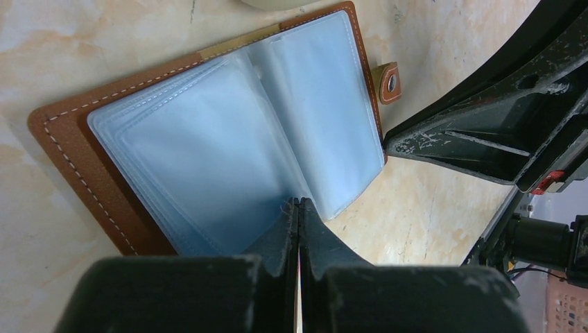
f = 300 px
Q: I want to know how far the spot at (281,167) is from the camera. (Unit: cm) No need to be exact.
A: Around 14 centimetres.
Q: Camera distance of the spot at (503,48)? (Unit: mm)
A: Around 169 millimetres.
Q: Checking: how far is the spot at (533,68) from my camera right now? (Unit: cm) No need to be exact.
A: Around 15 centimetres.
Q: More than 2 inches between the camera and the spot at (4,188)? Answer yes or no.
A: Yes.
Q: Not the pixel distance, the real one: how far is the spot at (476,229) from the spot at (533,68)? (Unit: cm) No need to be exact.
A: Around 26 centimetres.
